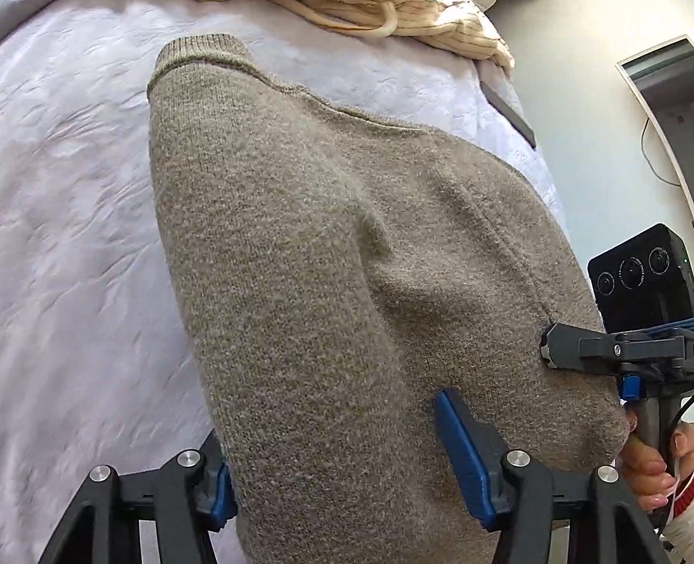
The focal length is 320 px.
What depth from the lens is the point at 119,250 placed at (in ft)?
0.611

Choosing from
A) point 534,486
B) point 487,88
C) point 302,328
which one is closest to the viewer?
point 534,486

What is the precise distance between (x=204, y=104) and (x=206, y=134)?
0.060 ft

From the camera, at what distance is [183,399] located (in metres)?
0.180

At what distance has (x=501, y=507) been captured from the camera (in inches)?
2.30

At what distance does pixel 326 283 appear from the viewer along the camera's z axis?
0.097 meters

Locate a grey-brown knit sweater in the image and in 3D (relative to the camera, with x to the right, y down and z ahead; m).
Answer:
[341,278], at (-0.002, -0.001, 0.101)

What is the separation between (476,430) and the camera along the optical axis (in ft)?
0.289

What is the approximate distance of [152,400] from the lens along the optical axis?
0.563 feet

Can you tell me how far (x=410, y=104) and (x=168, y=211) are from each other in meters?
0.364

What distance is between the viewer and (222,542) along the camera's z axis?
16.4 cm

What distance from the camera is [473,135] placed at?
1.321ft

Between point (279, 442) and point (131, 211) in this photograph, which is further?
point (131, 211)

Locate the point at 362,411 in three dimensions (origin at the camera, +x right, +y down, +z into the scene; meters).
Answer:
(0.005, 0.038, 0.089)

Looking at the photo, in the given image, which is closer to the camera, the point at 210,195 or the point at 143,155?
the point at 210,195

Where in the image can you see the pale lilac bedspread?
(37,246)

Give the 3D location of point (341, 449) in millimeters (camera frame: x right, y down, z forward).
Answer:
(-2, 47, 82)

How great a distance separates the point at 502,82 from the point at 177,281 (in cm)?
73.4

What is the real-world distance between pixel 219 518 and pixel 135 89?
329 mm
